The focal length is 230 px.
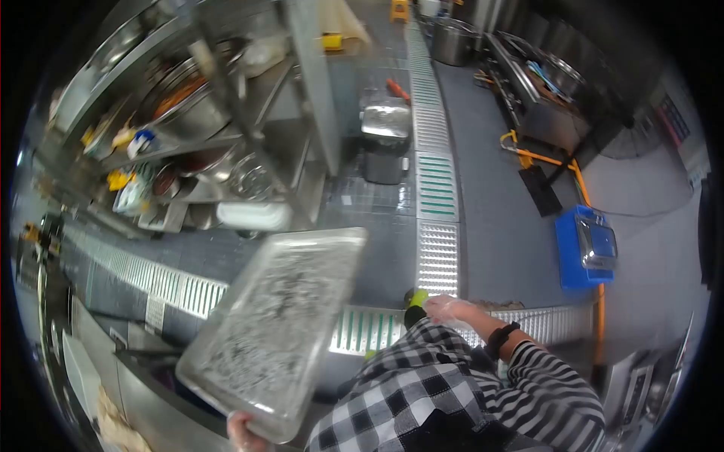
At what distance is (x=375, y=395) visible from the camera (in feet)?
0.749

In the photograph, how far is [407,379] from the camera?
0.229m

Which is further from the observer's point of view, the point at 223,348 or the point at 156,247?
the point at 156,247

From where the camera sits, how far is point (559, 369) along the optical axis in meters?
0.150

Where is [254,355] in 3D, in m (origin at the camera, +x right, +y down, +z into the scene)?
(-0.247, 0.284, 0.432)

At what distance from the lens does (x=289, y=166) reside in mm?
1352

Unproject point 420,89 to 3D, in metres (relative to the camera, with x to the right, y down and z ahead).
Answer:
(0.527, -1.302, 1.791)

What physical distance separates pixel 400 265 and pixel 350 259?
817mm

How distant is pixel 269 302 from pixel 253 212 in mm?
599

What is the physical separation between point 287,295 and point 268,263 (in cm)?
17.7

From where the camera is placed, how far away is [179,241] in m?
1.394

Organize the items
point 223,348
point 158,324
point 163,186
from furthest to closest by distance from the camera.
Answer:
point 158,324
point 163,186
point 223,348

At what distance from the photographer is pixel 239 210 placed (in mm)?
1017

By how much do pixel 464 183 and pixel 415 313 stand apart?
1.011 metres

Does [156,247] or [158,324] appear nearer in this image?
[158,324]

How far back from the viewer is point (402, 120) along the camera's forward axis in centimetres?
111.4

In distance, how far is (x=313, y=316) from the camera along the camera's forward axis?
0.499 meters

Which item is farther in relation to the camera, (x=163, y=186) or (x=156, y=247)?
(x=156, y=247)

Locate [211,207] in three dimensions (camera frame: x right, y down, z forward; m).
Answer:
(-1.093, -0.169, 1.414)

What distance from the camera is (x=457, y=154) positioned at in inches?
62.17

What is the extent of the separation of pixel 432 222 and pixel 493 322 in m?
1.096

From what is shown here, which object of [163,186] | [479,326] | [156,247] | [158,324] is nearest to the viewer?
[479,326]

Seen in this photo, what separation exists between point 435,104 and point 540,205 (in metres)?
1.160
